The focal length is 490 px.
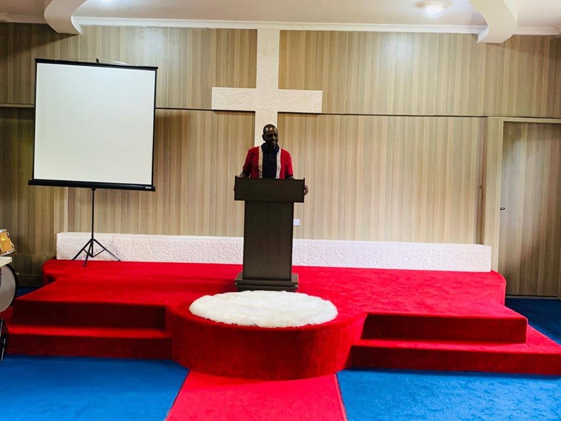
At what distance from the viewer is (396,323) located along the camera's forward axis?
335 centimetres

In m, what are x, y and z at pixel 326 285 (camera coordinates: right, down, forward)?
(0.39, 0.63, 4.14)

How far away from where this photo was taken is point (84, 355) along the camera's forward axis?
325 centimetres

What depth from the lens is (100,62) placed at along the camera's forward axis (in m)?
5.03

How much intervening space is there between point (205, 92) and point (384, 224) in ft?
7.62

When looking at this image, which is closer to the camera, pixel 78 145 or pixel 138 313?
pixel 138 313

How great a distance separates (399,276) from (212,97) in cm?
260

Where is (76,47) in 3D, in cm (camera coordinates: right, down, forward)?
(-212, -170, 514)

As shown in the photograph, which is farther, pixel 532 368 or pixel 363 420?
pixel 532 368

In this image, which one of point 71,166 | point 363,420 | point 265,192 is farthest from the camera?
point 71,166

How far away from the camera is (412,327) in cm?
335

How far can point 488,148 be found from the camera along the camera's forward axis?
507cm

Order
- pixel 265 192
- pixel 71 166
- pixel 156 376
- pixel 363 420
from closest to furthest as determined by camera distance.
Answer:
pixel 363 420
pixel 156 376
pixel 265 192
pixel 71 166

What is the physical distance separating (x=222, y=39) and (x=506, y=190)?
340cm

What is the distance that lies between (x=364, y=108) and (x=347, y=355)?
2.83 meters

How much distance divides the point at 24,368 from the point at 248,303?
1419 mm

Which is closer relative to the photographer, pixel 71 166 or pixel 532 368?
pixel 532 368

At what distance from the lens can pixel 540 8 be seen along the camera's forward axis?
450 cm

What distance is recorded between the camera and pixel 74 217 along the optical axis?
5.24m

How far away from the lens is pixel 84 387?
2752mm

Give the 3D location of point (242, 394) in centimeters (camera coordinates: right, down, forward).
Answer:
(-21, 101, 269)

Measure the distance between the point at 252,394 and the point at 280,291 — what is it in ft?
3.51

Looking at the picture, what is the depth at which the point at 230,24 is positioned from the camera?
5.06 meters
